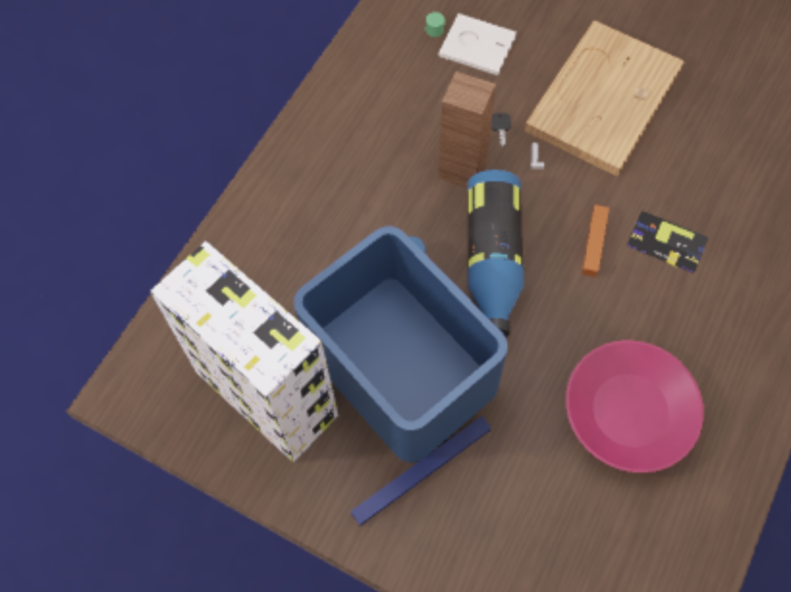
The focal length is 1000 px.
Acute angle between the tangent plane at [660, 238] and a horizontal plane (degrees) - 0°
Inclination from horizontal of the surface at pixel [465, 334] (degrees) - 89°
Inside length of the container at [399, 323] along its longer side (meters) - 0.180 metres
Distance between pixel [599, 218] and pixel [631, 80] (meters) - 0.212 metres
